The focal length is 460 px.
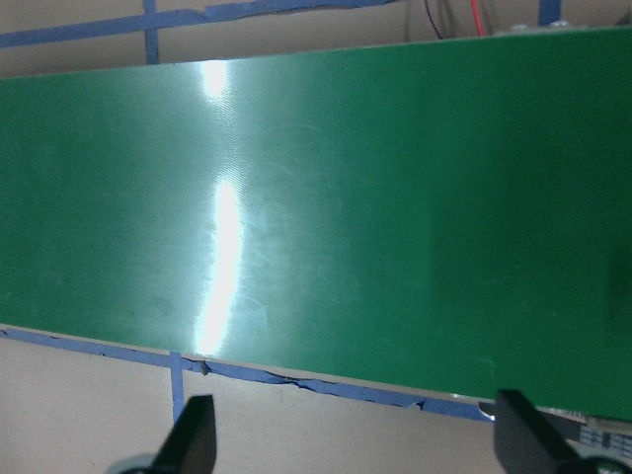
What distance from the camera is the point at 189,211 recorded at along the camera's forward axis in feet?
0.772

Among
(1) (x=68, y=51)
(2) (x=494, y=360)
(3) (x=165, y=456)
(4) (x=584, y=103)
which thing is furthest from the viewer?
(1) (x=68, y=51)

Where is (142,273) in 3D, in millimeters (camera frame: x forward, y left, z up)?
(250, 97, -20)

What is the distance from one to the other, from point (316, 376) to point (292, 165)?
0.523 ft

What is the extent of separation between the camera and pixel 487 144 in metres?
0.183

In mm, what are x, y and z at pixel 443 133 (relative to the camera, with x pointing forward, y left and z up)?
(187, -51, 42)

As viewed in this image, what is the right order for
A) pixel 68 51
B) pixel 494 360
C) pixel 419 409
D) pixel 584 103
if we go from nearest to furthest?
pixel 584 103 → pixel 494 360 → pixel 419 409 → pixel 68 51

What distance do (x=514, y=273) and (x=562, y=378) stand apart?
0.048 metres

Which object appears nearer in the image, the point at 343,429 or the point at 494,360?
the point at 494,360

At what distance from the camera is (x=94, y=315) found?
264 millimetres

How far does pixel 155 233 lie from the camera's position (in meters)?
0.244

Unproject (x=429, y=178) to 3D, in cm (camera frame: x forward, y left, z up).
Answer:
(19.3, -4.6, 2.5)

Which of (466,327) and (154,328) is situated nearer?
(466,327)

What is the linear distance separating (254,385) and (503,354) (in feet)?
0.623

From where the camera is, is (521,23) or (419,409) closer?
(521,23)

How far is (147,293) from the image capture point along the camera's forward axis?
25.0 cm

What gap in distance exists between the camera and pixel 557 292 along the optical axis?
0.601 ft

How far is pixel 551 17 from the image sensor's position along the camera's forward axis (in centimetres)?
22.5

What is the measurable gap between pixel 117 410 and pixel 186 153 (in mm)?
254

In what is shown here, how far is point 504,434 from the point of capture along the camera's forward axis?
0.139 metres

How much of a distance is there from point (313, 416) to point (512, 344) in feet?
0.551

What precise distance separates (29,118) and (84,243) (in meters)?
0.077

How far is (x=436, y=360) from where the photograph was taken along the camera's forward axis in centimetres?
20.3
